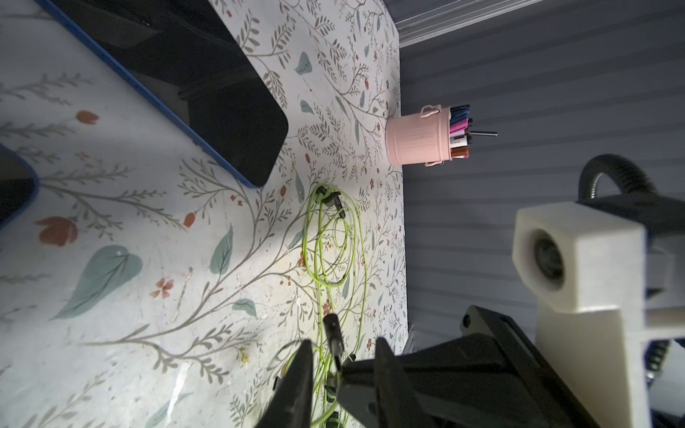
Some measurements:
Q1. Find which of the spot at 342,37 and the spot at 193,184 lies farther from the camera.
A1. The spot at 342,37

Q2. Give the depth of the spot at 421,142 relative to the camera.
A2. 442 mm

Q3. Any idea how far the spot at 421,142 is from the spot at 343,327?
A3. 326 mm

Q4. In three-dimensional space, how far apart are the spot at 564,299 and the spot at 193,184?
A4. 182 mm

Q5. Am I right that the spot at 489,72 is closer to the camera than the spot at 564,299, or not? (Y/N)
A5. N

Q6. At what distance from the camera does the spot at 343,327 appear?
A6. 317 mm

